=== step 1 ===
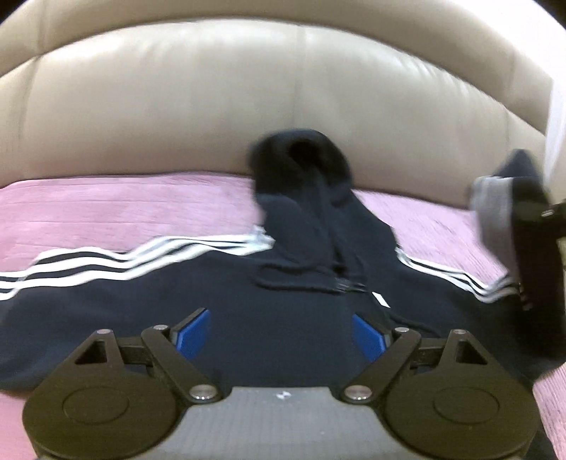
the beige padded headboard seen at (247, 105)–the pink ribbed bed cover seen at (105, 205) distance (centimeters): 31
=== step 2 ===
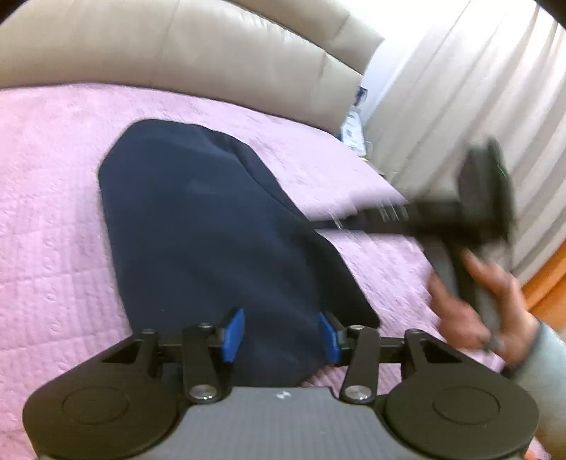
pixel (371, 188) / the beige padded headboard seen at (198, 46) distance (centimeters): 72
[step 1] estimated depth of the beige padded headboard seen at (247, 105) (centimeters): 44
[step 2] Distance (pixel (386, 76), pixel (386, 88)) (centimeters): 9
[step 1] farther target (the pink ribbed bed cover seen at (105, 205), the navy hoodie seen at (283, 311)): pink ribbed bed cover
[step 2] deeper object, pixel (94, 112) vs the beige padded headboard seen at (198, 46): beige padded headboard seen at (198, 46)
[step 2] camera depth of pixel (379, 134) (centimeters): 159
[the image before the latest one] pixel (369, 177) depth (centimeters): 53
